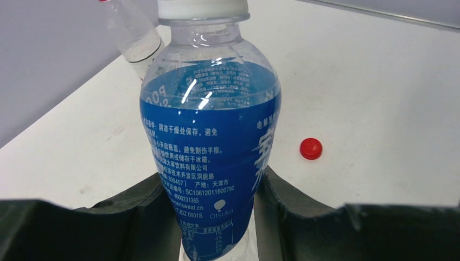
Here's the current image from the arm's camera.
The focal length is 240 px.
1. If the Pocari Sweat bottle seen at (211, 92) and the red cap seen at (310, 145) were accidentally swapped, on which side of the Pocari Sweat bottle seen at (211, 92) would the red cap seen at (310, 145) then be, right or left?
left
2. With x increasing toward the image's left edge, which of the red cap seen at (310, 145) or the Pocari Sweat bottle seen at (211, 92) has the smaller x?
the red cap
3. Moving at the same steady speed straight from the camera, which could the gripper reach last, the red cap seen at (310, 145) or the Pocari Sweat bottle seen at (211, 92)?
the red cap
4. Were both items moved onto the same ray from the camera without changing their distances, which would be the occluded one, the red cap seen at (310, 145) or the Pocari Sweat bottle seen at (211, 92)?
the red cap
